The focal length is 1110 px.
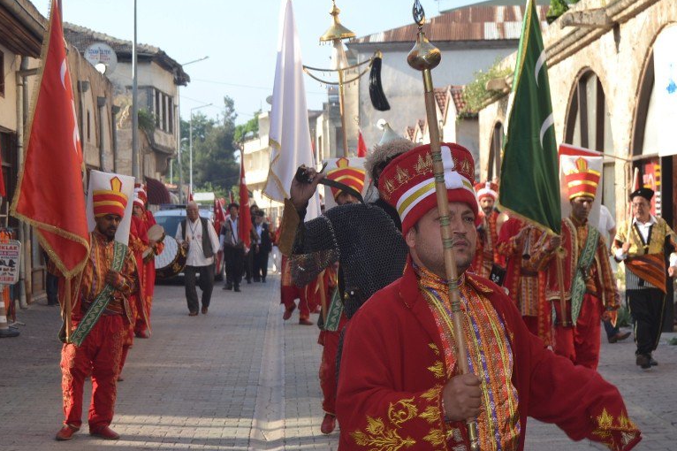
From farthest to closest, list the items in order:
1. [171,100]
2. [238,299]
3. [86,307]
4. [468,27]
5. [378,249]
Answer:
[171,100] > [468,27] > [238,299] > [86,307] > [378,249]

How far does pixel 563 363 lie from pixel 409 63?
3.71ft

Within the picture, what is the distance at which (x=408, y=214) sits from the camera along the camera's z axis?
3443mm

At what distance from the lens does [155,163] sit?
5659cm

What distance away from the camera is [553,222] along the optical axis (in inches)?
257

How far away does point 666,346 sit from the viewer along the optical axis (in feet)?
44.3

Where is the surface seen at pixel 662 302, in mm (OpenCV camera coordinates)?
(3348, 799, 11461)

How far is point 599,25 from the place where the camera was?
632 inches

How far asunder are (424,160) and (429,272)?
36cm

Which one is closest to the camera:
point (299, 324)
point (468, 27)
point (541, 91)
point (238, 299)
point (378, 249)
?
point (378, 249)

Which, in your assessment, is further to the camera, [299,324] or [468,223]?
[299,324]

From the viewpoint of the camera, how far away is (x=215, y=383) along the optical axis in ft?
37.3

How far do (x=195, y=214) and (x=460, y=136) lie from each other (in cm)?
1521

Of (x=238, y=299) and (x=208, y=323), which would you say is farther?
(x=238, y=299)

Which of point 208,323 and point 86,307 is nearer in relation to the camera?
point 86,307

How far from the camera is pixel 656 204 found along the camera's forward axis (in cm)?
1486

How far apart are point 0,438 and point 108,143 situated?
2693 centimetres

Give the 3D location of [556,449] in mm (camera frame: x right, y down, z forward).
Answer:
(1531, 1574, 7801)

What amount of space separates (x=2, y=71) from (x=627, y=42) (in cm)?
1039

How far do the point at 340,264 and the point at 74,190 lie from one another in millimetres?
2816

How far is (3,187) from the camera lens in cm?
1799

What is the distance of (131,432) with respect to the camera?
28.2ft

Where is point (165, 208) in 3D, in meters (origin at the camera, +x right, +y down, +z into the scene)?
(-4.96, -0.49, 31.81)
